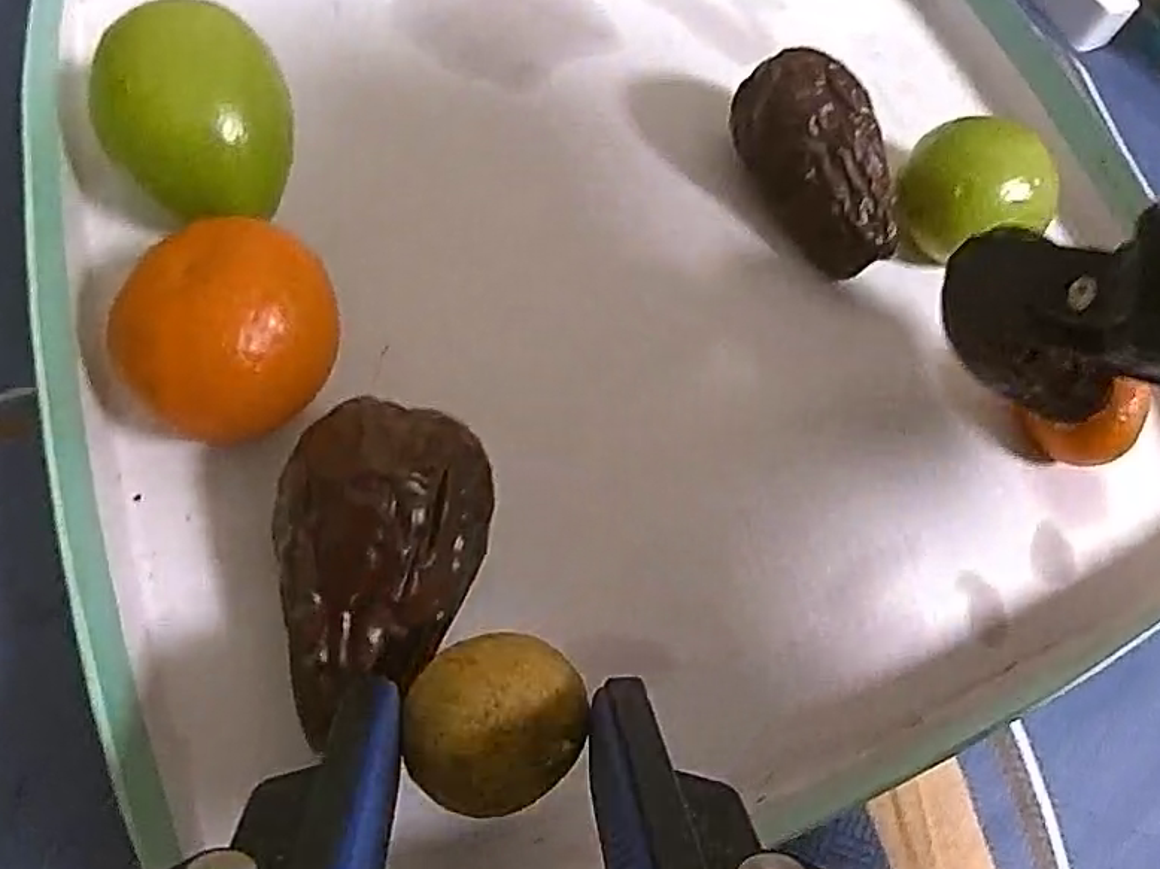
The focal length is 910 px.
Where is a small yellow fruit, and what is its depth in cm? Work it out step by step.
Position in the image: (497, 711)
Endpoints: (425, 791), (562, 654)
Size in the image = √((562 − 425)² + (791 − 654)²) = 194 px
Real size ≈ 2.5 cm
Distance from the camera = focal length × real size / size in the image = 910 × 2.5 / 194 = 11.7 cm
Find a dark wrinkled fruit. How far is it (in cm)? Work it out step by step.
Position in the image: (380, 523)
Endpoints: (277, 560), (465, 597)
Size in the image = √((465 − 277)² + (597 − 560)²) = 192 px
Real size ≈ 2.9 cm
Distance from the camera = focal length × real size / size in the image = 910 × 2.9 / 192 = 13.7 cm
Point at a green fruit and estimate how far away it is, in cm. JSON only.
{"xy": [190, 106], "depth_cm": 15.2}
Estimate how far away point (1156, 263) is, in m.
0.089
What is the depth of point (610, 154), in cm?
20.9
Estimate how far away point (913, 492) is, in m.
0.189
